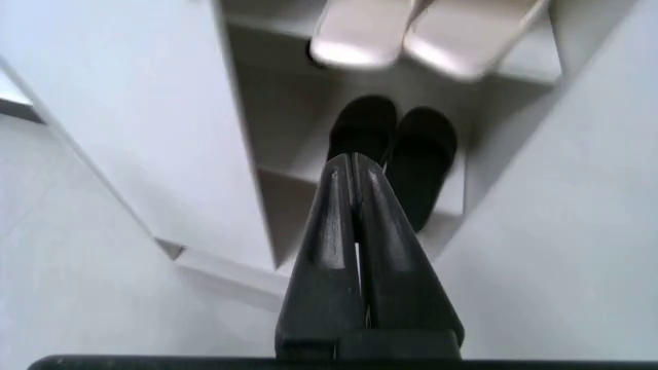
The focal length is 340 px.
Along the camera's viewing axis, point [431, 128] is 48.6 cm out.
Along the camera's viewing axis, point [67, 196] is 88.7 cm out.
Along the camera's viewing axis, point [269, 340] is 67.7 cm out.
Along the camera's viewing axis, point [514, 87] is 38.9 cm out.
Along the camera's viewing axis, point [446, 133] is 48.4 cm out.
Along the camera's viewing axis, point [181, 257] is 76.4 cm out.
